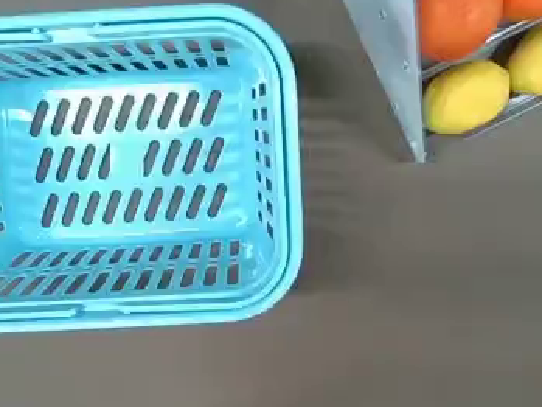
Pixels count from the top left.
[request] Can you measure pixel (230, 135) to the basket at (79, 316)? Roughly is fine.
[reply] That's roughly 0.25 m.
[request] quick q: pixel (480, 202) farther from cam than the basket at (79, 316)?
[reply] Yes.
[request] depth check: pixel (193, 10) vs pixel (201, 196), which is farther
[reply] I'd go with pixel (201, 196).
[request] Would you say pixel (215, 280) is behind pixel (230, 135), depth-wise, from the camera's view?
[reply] No.
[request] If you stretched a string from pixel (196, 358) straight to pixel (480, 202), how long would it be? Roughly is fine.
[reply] Around 0.34 m, point to point.
